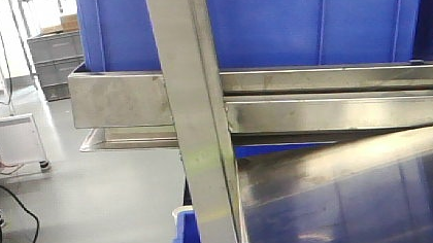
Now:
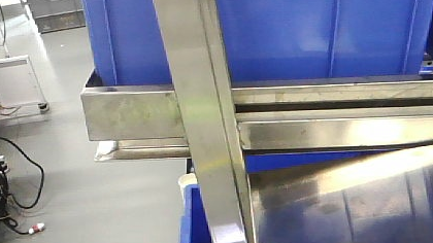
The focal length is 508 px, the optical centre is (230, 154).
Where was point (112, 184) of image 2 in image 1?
[109, 237]
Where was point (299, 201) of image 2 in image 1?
[287, 175]
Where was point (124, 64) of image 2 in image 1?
[113, 52]
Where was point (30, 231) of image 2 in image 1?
out of view
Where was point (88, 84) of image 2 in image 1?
[76, 71]
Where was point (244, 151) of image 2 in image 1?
[232, 135]
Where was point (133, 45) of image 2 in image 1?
[123, 35]
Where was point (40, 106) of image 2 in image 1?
[41, 164]
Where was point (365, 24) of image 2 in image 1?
[352, 14]
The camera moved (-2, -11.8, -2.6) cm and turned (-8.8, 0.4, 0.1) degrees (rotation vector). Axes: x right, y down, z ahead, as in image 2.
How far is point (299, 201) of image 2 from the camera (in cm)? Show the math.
Match in image 1: (287, 175)
Lens distortion: small
With the camera's turn undone = (287, 175) rotated by (8.8, -0.4, -0.1) degrees = (284, 97)
Shift in y = 97 − 201 = -104 px
Pixels from centre = 97 − 154 = -57 px
Depth = (focal length × move down − pixels from centre × move ahead) ÷ shift = (508 × (-11.8) − (-57) × (-2.6)) ÷ (-104) = (-5994.4 − 148.2) ÷ (-104) = -6142.6 ÷ (-104) = 59.1 cm
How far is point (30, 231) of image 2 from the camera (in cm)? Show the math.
Match in image 1: out of view, so can't triangulate
Depth ≈ 209.5 cm
